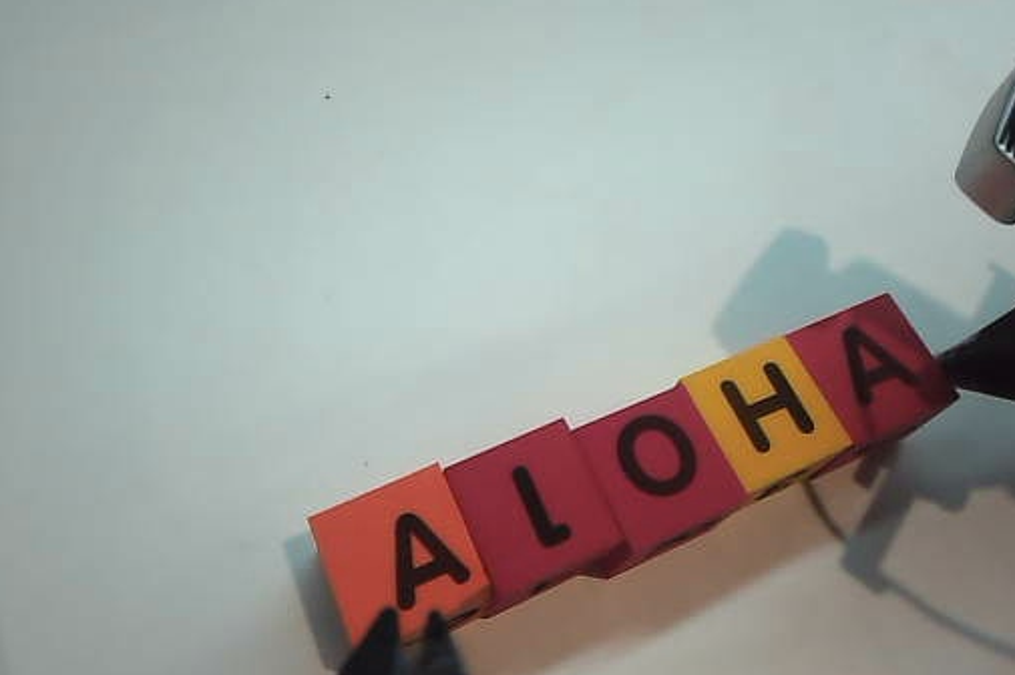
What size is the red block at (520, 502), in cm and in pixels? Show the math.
Real size ≈ 5.3 cm
Opposite edges: (495, 446), (557, 581)
Size in the image = √((557 - 495)² + (581 - 446)²) = 149 px
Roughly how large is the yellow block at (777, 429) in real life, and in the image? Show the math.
Real size ≈ 5.3 cm
Opposite edges: (733, 355), (803, 473)
Size in the image = √((803 - 733)² + (473 - 355)²) = 137 px
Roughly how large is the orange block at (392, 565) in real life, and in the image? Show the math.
Real size ≈ 5.0 cm
Opposite edges: (333, 590), (467, 534)
Size in the image = √((467 - 333)² + (590 - 534)²) = 145 px
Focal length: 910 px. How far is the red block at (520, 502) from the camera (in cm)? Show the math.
Distance from the camera = focal length × real size / size in the image = 910 × 5.3 / 149 = 32.4 cm
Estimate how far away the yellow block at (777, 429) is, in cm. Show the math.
Distance from the camera = focal length × real size / size in the image = 910 × 5.3 / 137 = 35.2 cm
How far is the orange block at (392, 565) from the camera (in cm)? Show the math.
Distance from the camera = focal length × real size / size in the image = 910 × 5.0 / 145 = 31.4 cm
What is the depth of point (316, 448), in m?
0.395
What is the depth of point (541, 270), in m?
0.447
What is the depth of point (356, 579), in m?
0.320
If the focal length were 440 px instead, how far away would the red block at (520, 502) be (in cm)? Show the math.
Distance from the camera = focal length × real size / size in the image = 440 × 5.3 / 149 = 15.7 cm
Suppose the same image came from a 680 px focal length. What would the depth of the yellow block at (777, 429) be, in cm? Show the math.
Distance from the camera = focal length × real size / size in the image = 680 × 5.3 / 137 = 26.3 cm
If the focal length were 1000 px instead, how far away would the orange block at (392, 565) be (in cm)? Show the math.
Distance from the camera = focal length × real size / size in the image = 1000 × 5.0 / 145 = 34.5 cm
